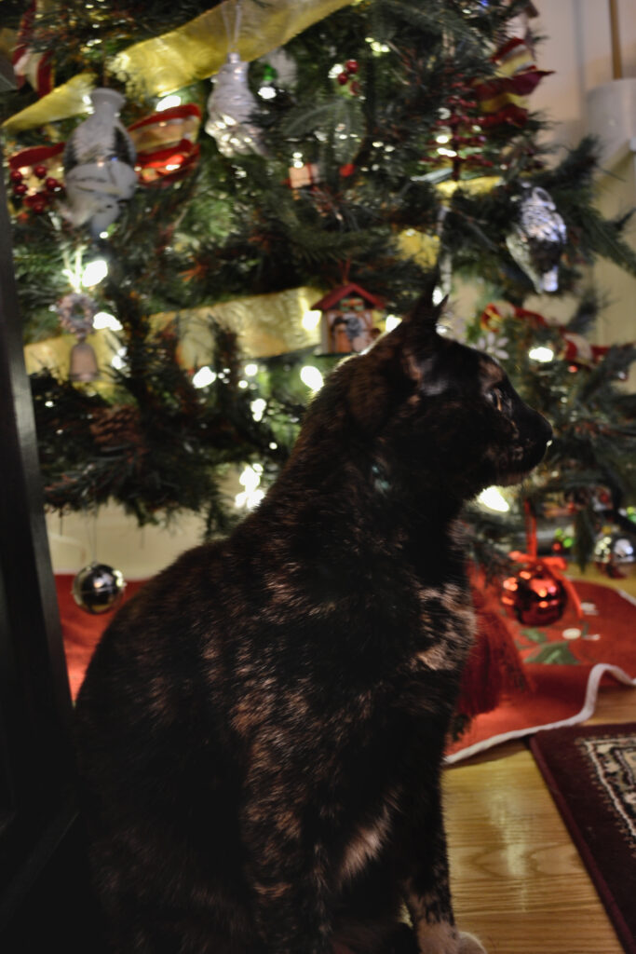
<question>Would the red ball ornament at [534, 596] go between two walls 40 millimetres apart? (Y/N)</question>
<answer>N</answer>
